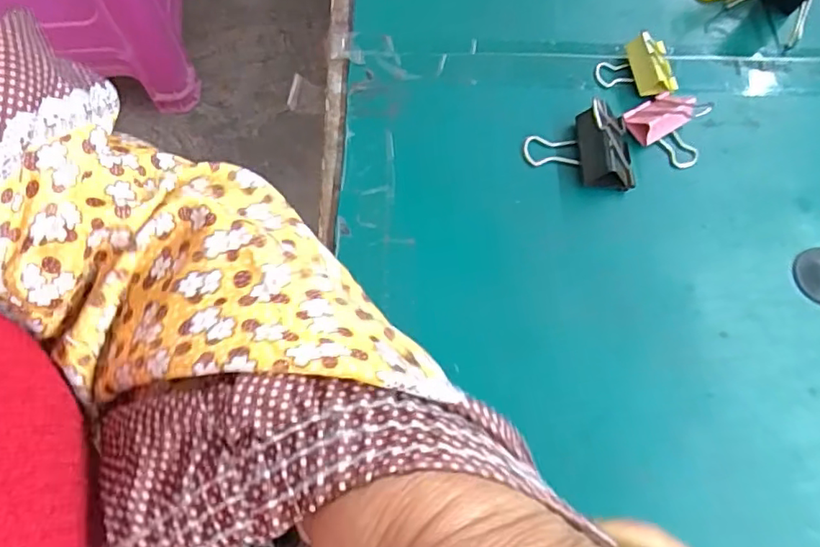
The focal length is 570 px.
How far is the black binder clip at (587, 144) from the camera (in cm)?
29.1
